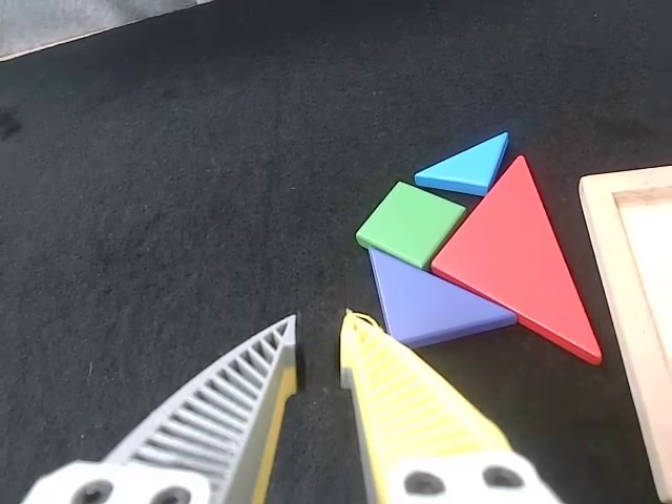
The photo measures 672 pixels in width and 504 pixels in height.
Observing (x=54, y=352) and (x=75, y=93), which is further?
(x=75, y=93)

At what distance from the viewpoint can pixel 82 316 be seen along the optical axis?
0.798ft

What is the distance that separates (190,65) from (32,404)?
23.6cm

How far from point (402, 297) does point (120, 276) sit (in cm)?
15.1

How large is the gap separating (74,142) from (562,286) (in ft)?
1.014

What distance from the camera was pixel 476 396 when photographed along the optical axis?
0.173 metres

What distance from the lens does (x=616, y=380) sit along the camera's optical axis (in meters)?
0.163

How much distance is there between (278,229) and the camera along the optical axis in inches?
9.46

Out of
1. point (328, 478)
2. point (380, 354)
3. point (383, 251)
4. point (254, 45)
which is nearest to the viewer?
point (380, 354)

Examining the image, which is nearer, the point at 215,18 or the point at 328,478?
the point at 328,478

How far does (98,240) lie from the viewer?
0.884ft

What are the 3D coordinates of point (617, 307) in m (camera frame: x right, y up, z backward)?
(0.104, -0.022, -0.170)

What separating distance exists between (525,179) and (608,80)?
7.8 cm

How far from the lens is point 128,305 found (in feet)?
0.786

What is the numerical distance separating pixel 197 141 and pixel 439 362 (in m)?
0.197

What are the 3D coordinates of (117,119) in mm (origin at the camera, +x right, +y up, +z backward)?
(-141, 87, -327)

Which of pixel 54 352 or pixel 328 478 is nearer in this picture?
pixel 328 478

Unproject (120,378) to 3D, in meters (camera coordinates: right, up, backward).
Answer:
(-0.093, -0.060, -0.218)

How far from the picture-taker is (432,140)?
0.245 meters

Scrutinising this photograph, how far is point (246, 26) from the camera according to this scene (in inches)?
13.73

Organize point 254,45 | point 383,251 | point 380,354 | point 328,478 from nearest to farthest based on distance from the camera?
point 380,354, point 328,478, point 383,251, point 254,45

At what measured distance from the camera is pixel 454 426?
87 mm
